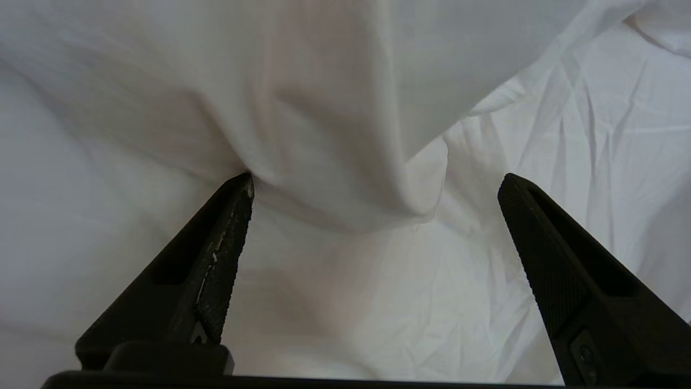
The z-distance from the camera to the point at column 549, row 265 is 9.2 cm.
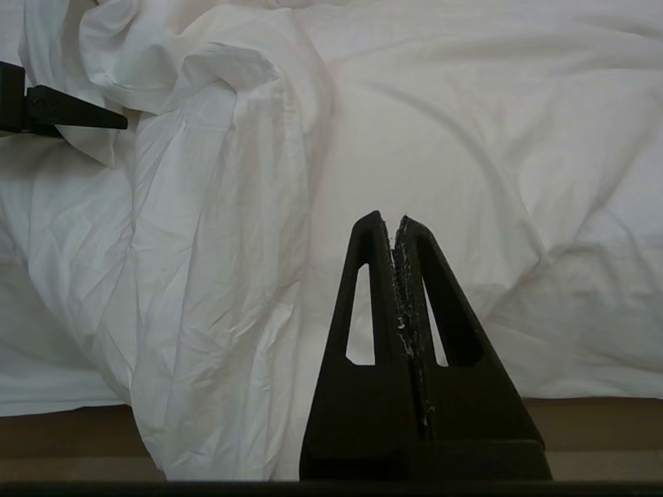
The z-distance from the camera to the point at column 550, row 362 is 48.0 cm.
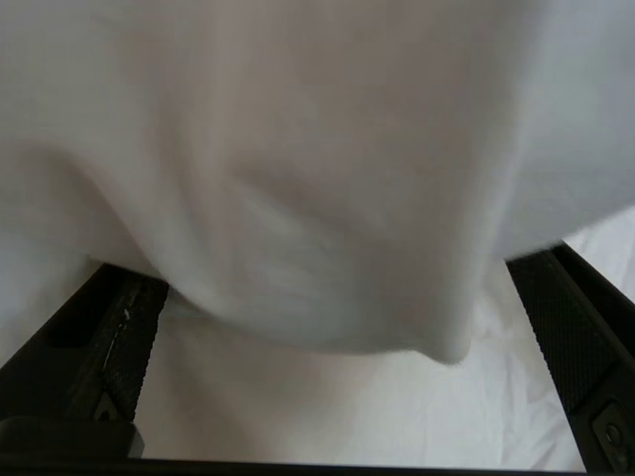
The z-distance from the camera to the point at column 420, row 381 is 15.2 cm.
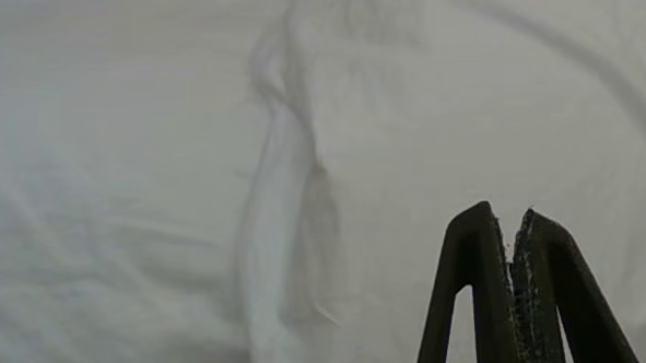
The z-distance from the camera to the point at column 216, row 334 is 42.9 cm.
